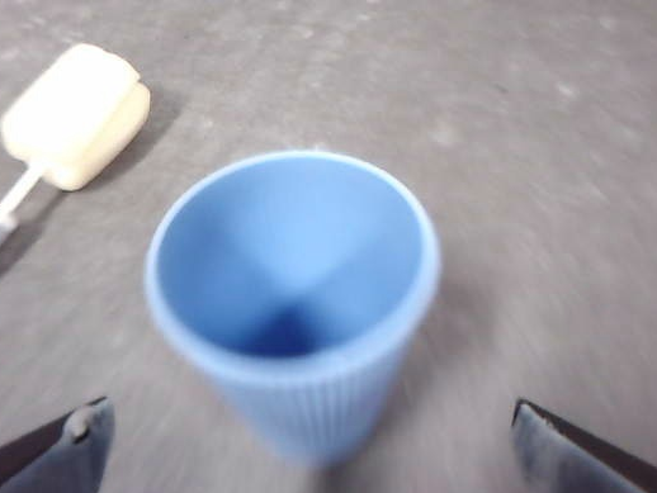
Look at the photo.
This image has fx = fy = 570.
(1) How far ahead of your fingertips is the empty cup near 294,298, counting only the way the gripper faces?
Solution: 3.5 in.
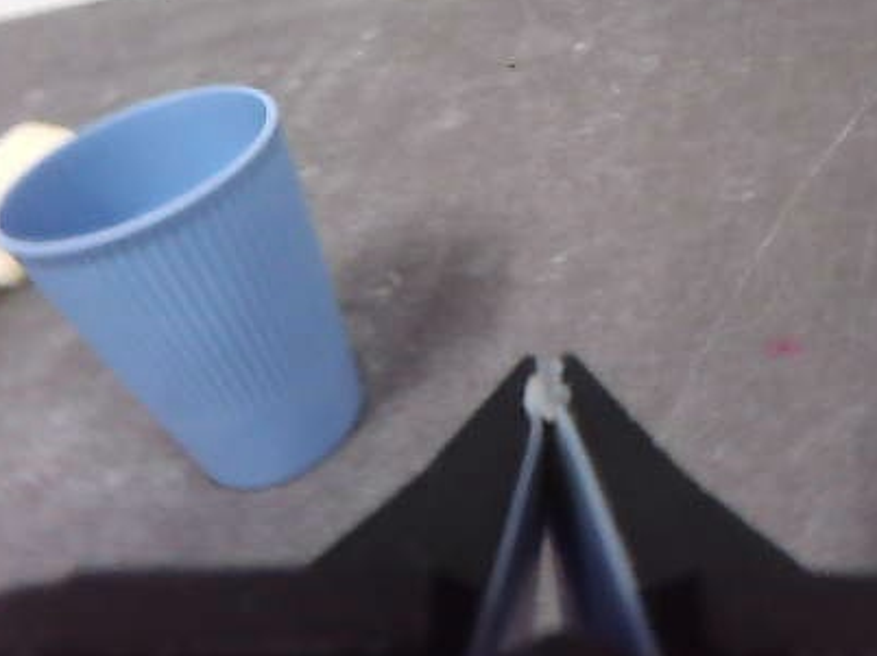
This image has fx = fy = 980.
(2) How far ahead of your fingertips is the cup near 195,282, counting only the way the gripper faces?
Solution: 4.7 in.
